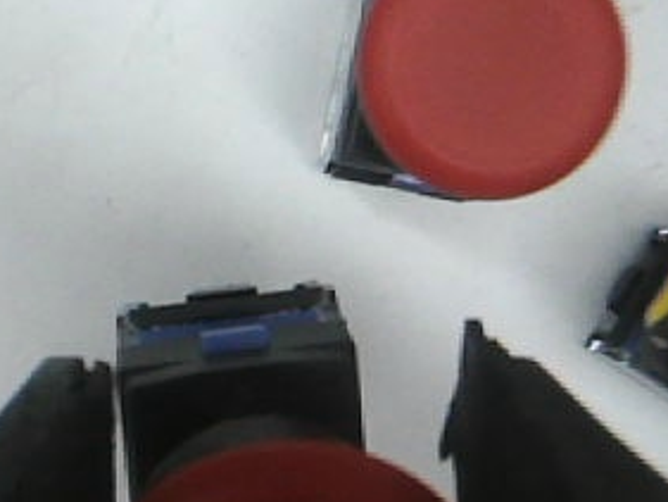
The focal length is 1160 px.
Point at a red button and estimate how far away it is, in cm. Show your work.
Position in the image: (493, 63)
Edge pixels: (360, 64), (624, 64)
Size in the image = 624 - 360 = 264 px
True size: about 3.7 cm
Distance = focal length * true size / size in the image = 1160 * 3.7 / 264 = 16.3 cm
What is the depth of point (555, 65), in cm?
16.2
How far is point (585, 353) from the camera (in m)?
0.241
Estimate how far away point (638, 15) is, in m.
0.241
